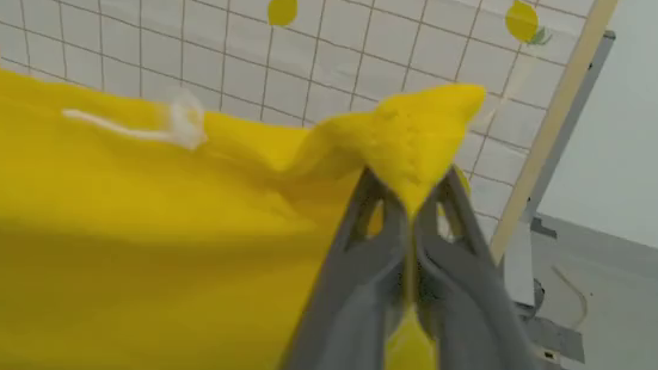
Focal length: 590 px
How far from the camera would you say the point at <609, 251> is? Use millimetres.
859 millimetres.

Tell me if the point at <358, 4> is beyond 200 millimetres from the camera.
Yes.

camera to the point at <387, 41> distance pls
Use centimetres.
56.8 centimetres.

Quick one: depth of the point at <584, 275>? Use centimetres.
88.7 centimetres.

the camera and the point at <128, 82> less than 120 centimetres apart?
Yes.

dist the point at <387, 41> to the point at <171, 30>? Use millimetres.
235 millimetres.

